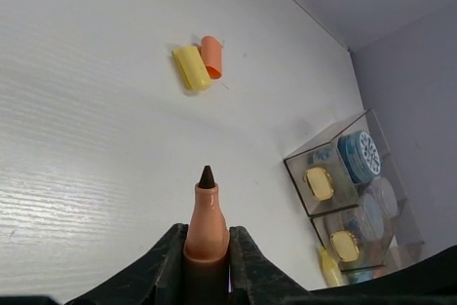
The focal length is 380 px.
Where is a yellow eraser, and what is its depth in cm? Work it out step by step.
Location: (196, 77)
Endpoints: (183, 47), (201, 90)
Size in pixels = √((201 − 183)² + (90 − 47)²) = 47 px
True size ≈ 4.1 cm
Depth = focal length × true size ÷ size in pixels = 380 × 4.1 ÷ 47 = 33.1 cm
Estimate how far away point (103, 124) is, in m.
0.267
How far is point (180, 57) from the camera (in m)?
0.342
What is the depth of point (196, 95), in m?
0.358
